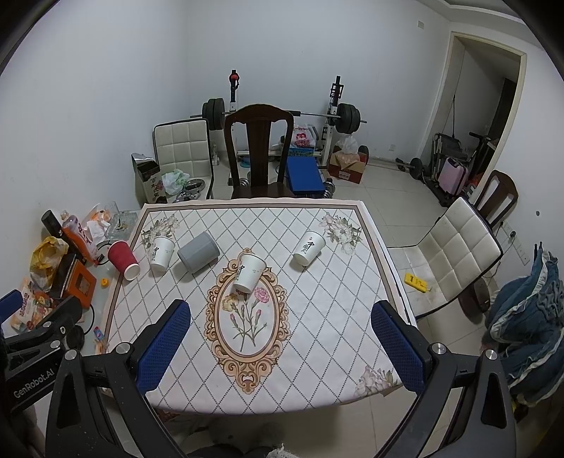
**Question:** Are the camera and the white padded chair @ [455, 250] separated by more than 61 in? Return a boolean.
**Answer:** False

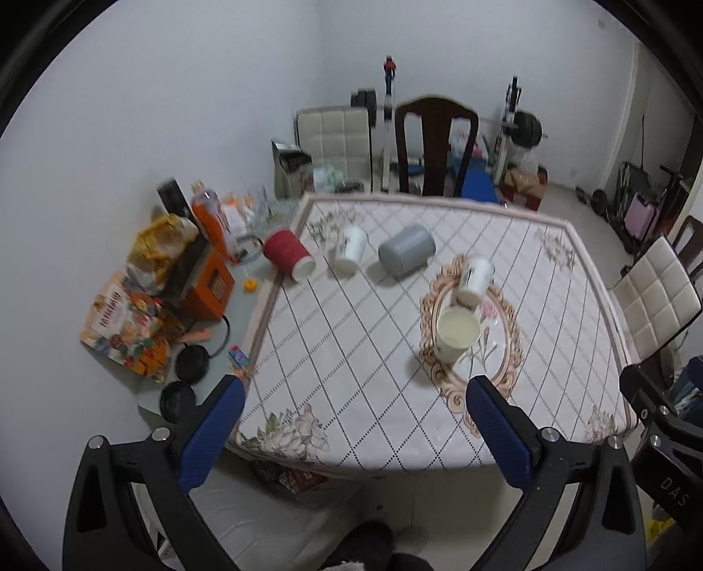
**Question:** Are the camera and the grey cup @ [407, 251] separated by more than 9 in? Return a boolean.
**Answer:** True

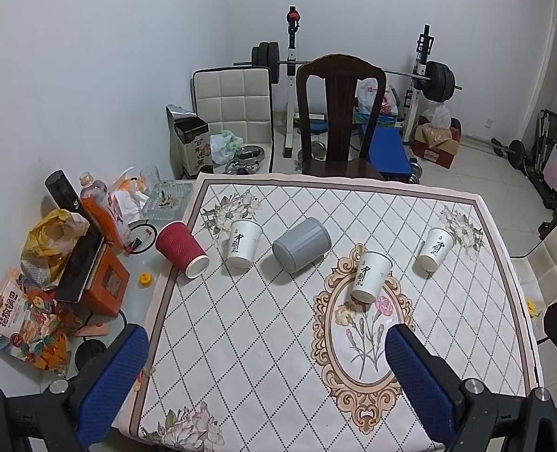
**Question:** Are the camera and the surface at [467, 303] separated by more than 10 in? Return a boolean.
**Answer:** True

